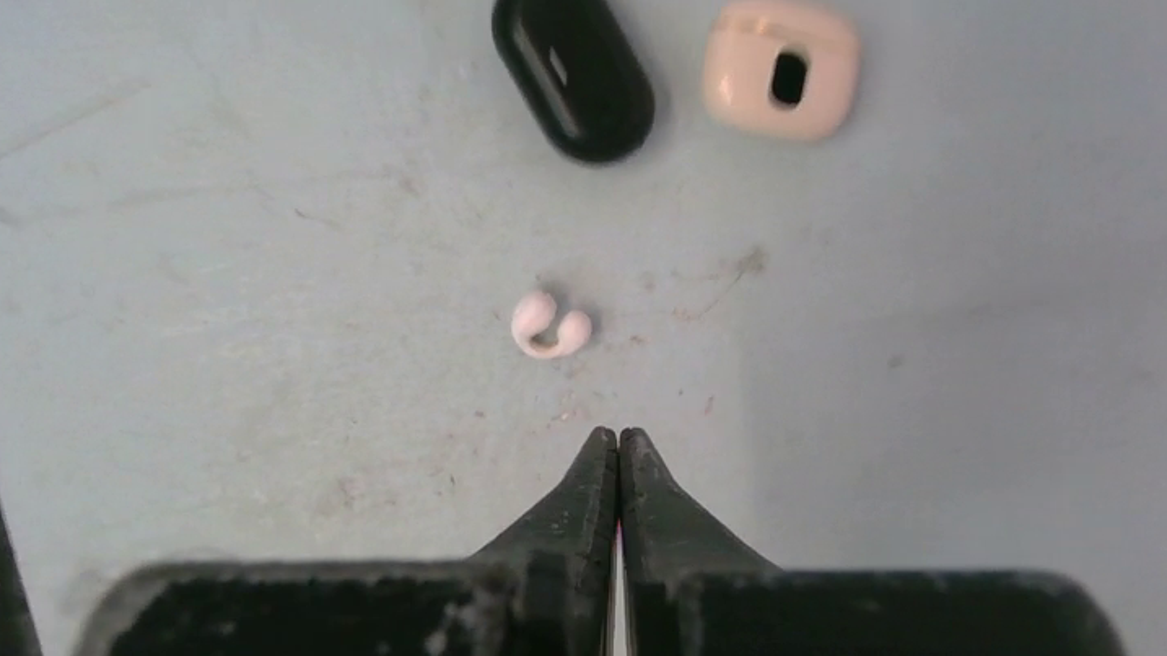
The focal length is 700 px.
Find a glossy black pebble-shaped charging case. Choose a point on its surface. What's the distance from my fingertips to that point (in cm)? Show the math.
Where the fingertips would meet: at (616, 443), depth: about 14.9 cm
Glossy black pebble-shaped charging case: at (568, 56), depth: about 21.9 cm
Ahead = object depth - fingertip depth = 21.9 - 14.9 = 7.0 cm
Right of the fingertips: about -1.5 cm
Down from the fingertips: about -11.3 cm
Distance = sqrt(ahead^2 + right^2 + down^2) = sqrt(7.0^2 + (-1.5)^2 + (-11.3)^2) = 13.4 cm
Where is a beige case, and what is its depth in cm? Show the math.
Pixel: (769, 25)
Edges: (706, 52), (855, 81)
Size in the image = sqrt((855 - 706)^2 + (81 - 52)^2) = 152 px
Actual size: about 5.1 cm
Depth = focal length * actual size / size in the image = 700 * 5.1 / 152 = 23.5 cm
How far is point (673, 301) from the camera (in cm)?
25.8
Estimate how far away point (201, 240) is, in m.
0.229
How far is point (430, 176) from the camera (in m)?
0.239
